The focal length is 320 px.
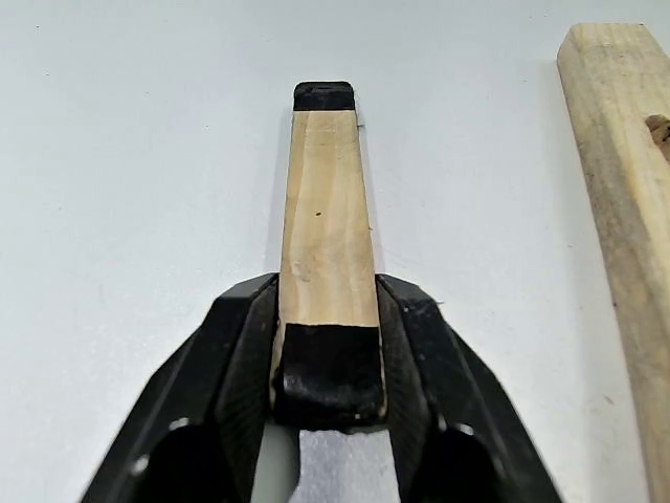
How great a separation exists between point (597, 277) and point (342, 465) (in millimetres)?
101

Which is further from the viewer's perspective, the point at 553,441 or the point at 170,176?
the point at 170,176

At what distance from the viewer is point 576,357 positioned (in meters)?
0.092

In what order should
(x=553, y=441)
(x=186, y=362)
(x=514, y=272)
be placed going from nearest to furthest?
(x=186, y=362)
(x=553, y=441)
(x=514, y=272)

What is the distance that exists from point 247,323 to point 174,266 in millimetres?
56

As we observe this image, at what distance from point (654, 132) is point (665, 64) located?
4.8 centimetres

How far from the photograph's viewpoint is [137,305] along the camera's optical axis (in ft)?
0.340

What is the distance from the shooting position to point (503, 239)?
11.4cm

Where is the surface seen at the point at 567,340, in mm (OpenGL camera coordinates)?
(70, -22, -95)

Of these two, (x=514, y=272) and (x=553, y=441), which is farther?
(x=514, y=272)

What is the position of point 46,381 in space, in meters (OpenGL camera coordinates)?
(-0.084, -0.033, -0.092)

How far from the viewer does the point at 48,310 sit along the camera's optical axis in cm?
10.2

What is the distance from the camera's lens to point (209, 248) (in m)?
0.114

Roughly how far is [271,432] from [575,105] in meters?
0.182

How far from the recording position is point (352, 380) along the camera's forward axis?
78mm

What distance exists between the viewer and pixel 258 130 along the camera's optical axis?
0.141m

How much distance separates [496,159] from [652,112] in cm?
5.5

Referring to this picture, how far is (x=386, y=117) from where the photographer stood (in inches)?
5.75

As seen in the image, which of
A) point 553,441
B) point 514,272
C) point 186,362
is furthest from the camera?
point 514,272

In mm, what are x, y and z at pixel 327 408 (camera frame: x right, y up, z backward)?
(-2, -34, -76)

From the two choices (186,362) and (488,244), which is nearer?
(186,362)

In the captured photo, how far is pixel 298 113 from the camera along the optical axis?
0.132 metres

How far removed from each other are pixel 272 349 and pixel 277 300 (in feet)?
0.046
